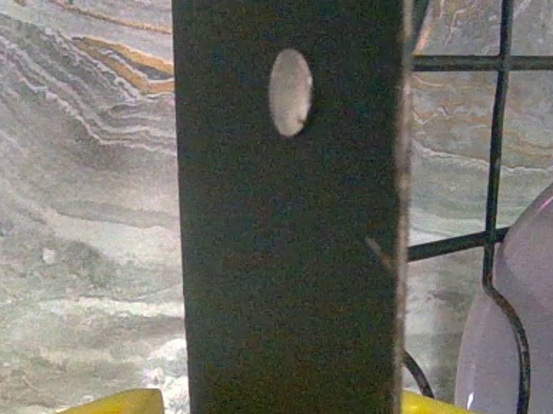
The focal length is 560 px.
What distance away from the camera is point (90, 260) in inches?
4.13

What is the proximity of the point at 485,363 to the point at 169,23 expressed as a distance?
115 millimetres

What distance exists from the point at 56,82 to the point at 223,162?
0.043 metres

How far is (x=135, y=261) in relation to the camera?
0.358 ft

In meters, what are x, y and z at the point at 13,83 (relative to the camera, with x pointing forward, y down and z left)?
(0.094, -0.021, 0.045)

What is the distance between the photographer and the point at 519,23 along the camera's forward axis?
0.493 feet

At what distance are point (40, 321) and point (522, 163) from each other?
0.130 metres

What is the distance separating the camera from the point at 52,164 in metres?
0.099

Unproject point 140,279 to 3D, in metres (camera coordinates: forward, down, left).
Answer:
(0.110, 0.014, 0.027)

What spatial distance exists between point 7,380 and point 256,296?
2.36 inches

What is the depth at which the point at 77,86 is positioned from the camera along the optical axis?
0.326ft

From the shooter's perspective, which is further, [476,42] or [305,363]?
[476,42]

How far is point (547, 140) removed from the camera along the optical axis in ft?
0.533

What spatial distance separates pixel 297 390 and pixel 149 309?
55 millimetres

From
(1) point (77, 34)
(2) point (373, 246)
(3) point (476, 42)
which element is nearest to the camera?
(2) point (373, 246)

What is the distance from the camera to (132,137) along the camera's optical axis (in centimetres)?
10.5

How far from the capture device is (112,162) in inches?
4.11

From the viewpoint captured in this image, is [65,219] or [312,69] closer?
[312,69]

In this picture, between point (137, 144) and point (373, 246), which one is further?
point (137, 144)

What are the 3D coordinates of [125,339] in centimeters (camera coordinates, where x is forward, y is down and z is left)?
(11.1, 2.6, 3.0)

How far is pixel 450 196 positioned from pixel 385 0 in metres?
0.112

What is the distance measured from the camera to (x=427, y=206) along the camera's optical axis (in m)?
0.144

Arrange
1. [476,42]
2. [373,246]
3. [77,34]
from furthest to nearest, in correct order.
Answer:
[476,42] > [77,34] > [373,246]
